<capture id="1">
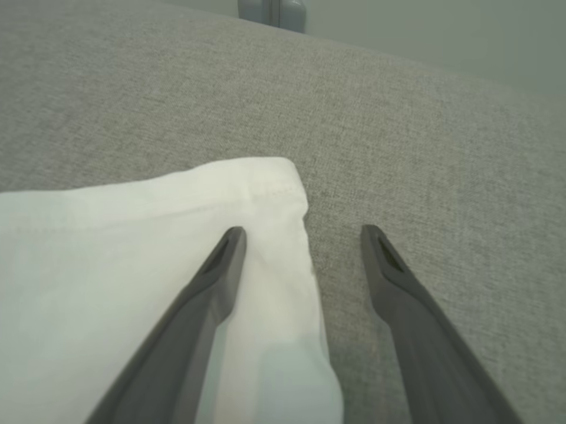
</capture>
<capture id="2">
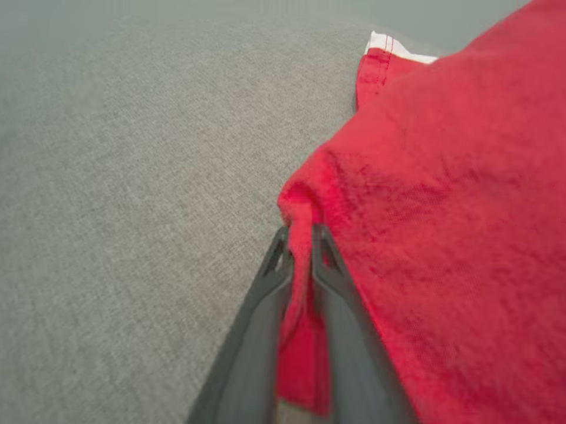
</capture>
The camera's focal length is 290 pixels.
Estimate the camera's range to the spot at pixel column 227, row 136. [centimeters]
16.7 cm.
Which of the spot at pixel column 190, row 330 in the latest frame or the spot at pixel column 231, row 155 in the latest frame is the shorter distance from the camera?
The spot at pixel column 190, row 330 in the latest frame.
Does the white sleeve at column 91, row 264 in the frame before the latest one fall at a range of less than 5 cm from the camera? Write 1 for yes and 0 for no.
0
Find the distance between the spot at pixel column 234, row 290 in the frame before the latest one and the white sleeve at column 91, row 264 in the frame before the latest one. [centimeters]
4.9 cm.
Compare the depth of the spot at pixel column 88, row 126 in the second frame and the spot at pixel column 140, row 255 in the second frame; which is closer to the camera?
The spot at pixel column 140, row 255 in the second frame.
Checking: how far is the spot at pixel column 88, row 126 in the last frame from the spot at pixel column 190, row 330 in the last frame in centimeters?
14.6 cm.
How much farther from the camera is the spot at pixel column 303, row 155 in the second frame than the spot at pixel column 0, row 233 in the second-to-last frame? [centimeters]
5.8 cm.
